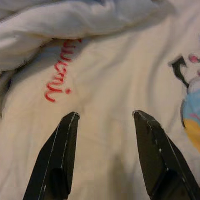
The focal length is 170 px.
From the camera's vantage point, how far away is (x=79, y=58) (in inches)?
10.05

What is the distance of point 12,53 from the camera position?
22.6 cm

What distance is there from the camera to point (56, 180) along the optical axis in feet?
0.233

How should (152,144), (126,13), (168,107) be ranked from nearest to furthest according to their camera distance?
(152,144), (168,107), (126,13)

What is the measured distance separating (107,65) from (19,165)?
16.9cm

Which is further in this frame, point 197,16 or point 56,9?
point 197,16

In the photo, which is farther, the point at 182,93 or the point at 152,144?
the point at 182,93

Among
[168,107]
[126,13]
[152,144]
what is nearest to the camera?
[152,144]

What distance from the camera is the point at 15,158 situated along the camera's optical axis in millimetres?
202

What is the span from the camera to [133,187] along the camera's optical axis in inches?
6.75

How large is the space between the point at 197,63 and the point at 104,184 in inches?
7.46

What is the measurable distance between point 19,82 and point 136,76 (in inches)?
6.70

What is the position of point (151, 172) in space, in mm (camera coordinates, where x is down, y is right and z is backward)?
(35, 24, -82)

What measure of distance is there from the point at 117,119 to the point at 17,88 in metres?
0.155

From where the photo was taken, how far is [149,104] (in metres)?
0.210

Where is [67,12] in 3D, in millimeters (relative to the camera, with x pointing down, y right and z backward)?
(-116, -43, -227)

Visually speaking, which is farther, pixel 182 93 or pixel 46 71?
pixel 46 71

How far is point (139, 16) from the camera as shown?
10.05 inches

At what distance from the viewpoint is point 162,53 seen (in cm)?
24.6

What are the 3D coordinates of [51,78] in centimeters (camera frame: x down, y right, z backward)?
(-3.0, -6.9, -24.2)

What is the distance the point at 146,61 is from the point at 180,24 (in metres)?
0.092

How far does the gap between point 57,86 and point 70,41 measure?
87mm

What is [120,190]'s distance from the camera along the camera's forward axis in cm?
17.1
